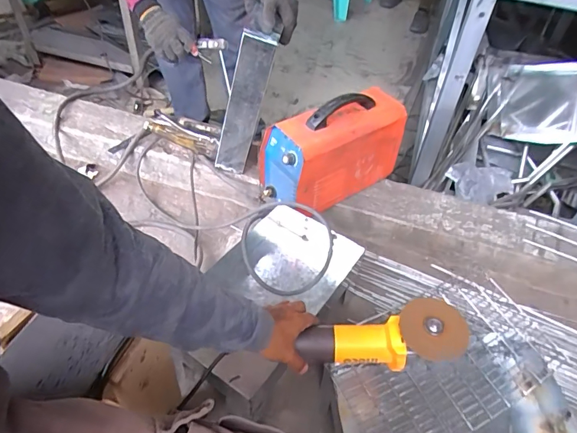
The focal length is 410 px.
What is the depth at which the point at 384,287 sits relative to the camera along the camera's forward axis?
97.3cm

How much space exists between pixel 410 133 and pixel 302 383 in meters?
1.504

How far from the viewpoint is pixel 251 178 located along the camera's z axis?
1.068m

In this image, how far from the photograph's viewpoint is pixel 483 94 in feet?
5.549

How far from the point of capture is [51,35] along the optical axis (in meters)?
2.087

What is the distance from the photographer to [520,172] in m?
1.526

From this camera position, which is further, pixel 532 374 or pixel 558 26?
pixel 558 26

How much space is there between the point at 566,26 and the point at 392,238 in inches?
61.38

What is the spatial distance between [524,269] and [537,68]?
2.653ft

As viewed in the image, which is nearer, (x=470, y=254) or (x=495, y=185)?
(x=470, y=254)

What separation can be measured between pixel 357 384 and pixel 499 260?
0.529 meters

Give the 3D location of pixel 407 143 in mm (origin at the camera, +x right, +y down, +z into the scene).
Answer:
(575, -354, 1962)

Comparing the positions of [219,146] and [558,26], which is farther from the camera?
[558,26]

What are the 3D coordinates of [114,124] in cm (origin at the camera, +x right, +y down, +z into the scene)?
(-48.1, -25.5, 117.3)

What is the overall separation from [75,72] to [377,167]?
1.676 meters

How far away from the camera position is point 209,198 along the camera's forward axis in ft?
3.763

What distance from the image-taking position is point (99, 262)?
35.1 cm

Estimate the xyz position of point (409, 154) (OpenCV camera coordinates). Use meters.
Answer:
(0.536, -0.274, 1.795)

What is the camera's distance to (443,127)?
121.9 cm

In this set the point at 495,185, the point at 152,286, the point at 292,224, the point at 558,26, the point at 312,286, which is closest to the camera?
the point at 152,286

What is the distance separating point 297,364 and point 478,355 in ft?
1.044

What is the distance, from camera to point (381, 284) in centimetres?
98.0

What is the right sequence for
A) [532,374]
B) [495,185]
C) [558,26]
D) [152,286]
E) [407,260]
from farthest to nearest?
[558,26]
[495,185]
[407,260]
[532,374]
[152,286]
